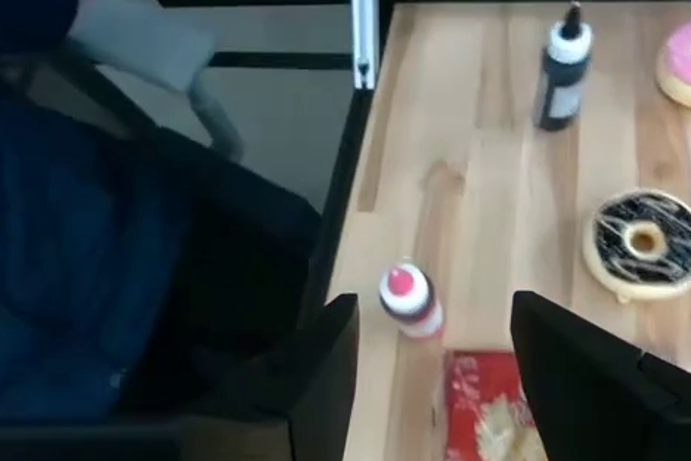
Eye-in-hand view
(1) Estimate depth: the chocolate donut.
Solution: roughly 33.8 centimetres
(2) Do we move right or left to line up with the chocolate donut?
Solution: right
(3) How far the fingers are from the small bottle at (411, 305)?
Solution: roughly 17.1 centimetres
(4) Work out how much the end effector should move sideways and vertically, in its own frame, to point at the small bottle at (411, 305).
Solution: left by 0.5 centimetres; down by 7.9 centimetres
